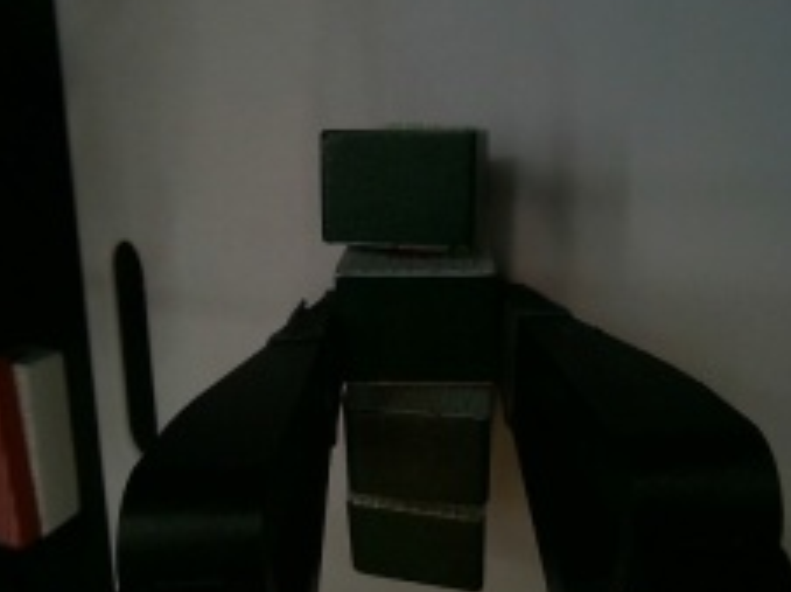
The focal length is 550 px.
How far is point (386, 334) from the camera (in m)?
0.130
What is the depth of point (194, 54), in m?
0.230
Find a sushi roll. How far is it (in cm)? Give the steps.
Pixel: (404, 190)
Opposite edges: (323, 190), (481, 190)
Size in the image = 481 − 323 = 158 px
Actual size ≈ 3.7 cm
Depth = focal length × actual size ÷ size in the image = 550 × 3.7 ÷ 158 = 12.9 cm
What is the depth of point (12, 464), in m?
0.289
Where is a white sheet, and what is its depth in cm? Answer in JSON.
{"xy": [635, 113], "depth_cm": 15.5}
